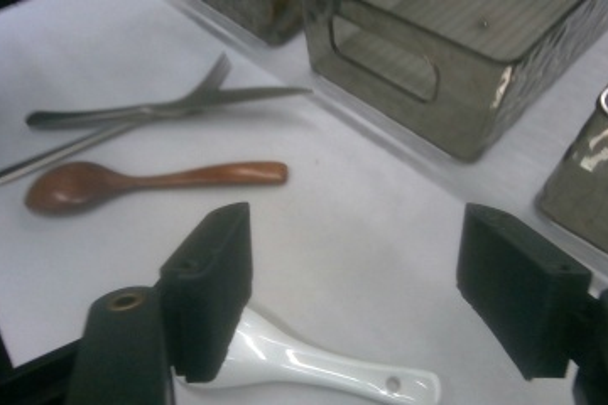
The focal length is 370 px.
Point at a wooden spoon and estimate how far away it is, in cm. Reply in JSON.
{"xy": [80, 183], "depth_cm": 23.7}
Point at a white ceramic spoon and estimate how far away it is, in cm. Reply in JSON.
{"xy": [269, 358], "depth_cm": 17.7}
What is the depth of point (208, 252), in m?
0.07
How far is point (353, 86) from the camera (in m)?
0.26
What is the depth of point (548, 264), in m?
0.07
